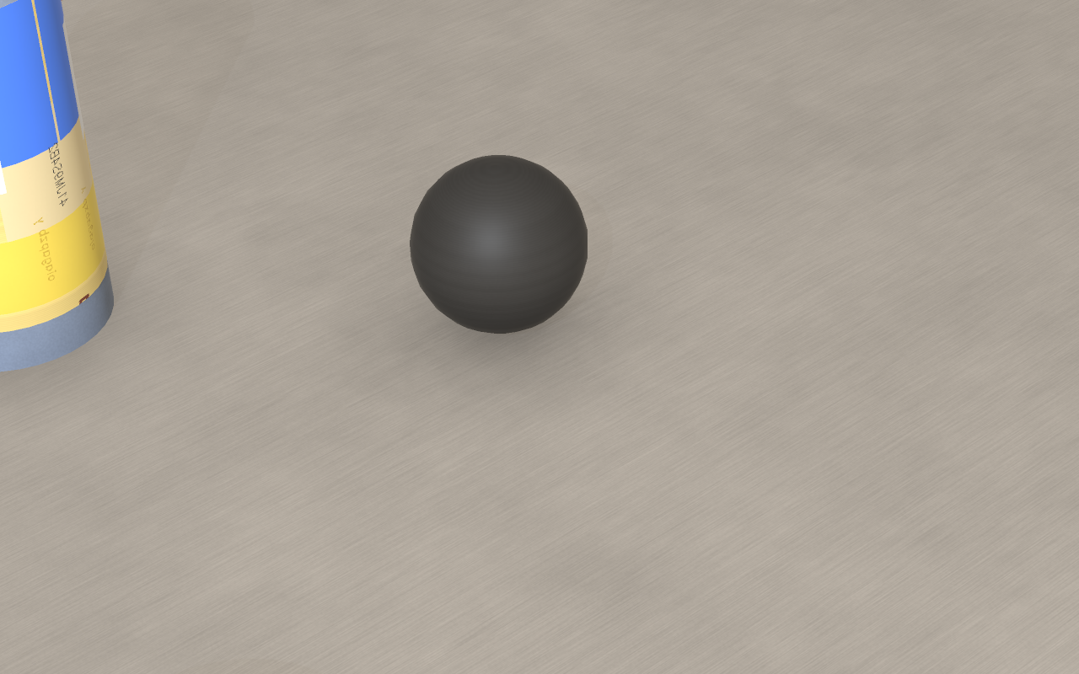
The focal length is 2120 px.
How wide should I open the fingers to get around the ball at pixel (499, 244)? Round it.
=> roughly 6cm
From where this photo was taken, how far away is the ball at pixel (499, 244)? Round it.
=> I'd say 65cm.
